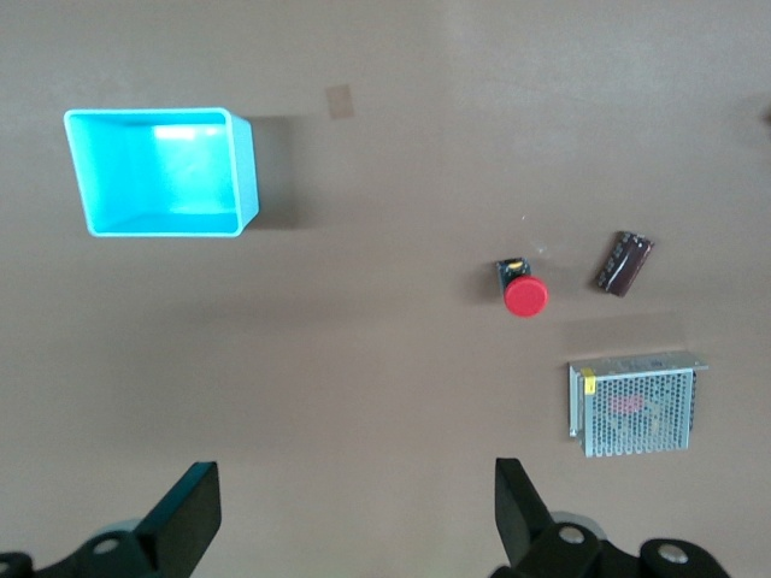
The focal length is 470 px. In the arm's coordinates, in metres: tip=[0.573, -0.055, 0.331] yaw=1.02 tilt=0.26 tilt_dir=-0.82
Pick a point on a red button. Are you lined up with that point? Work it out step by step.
Red button: pixel (525, 295)
Where the gripper would land: (402, 245)
Error right in the image: about 0.113 m
Error up in the image: about -0.028 m
Image right, in the arm's axes = (cos(yaw), sin(yaw)) = (cos(1.02), sin(1.02)) = (0.523, 0.852)
Image up, in the arm's axes = (-sin(yaw), cos(yaw)) = (-0.852, 0.523)
Move = error right * image right + error up * image up = 0.113 * (0.523, 0.852) + (-0.028) * (-0.852, 0.523) = (0.083, 0.082) m
Goal = tip + move = (0.573, -0.055) + (0.083, 0.082) = (0.656, 0.027) m
Length of the move = sqrt(0.083^2 + 0.082^2) = 0.117 m
Lined up (within 0.02 m)? 0.117 >= 0.02, so no
